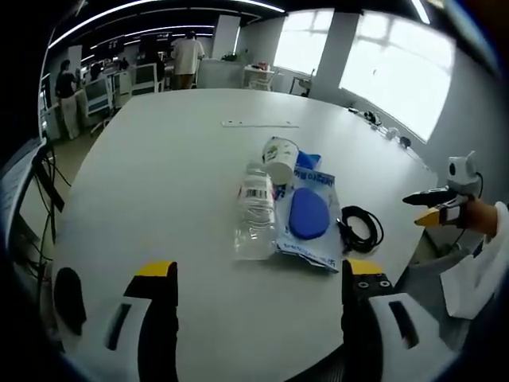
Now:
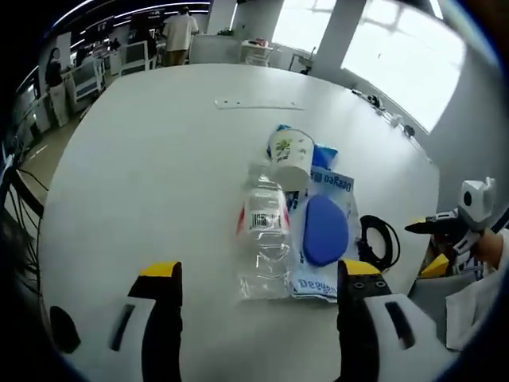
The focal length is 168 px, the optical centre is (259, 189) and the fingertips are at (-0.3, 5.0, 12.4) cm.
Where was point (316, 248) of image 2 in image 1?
[300, 226]
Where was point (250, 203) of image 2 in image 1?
[245, 184]
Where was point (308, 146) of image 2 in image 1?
[293, 150]
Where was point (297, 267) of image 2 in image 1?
[283, 235]
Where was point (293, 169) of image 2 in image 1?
[279, 164]
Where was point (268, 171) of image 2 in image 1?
[261, 167]
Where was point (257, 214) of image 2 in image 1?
[249, 189]
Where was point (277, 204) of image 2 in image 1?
[265, 184]
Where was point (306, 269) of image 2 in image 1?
[291, 239]
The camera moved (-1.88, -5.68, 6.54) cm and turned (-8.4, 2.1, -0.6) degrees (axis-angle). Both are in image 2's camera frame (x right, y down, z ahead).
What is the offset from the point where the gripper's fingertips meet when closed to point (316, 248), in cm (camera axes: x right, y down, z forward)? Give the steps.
In image 1: (300, 226)
Lens distortion: too large to triangulate
Depth by eye ~ 19.6 cm
Right of the camera ~ 7.2 cm
Down from the camera ~ 7.5 cm
Offset = (right, down, depth) - fingertips = (7.2, 7.5, 19.6) - (-0.3, 5.0, 12.4) = (7.5, 2.5, 7.2) cm
Would the fingertips close on that exact spot? no
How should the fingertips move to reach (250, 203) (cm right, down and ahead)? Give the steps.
In image 1: (245, 184)
Lens distortion: small
With the camera's turn undone = (245, 184) rotated by (8.4, -2.1, 0.6) degrees = (239, 159)
Shift in y = 159 - 203 = -44 px
Pixels from centre = 159 - 189 = -30 px
Depth = (focal length * move down - pixels from centre * move ahead) / shift = (168 * (-5.68) - (-30) * 6.54) / (-44) = (-954.24 - (-196.2)) / (-44) = -758.04 / (-44) = 17.2 cm
Right of the camera = (x - centre x) * depth / focal length = (250 - 259) * 17.2 / 168 = -0.9 cm
Down from the camera = (y - centre y) * depth / focal length = (203 - 189) * 17.2 / 168 = 1.4 cm
Offset = (right, down, depth) - fingertips = (-0.9, 1.4, 17.2) - (-0.3, 5.0, 12.4) = (-0.6, -3.6, 4.8) cm
Would the fingertips close on that exact spot? no
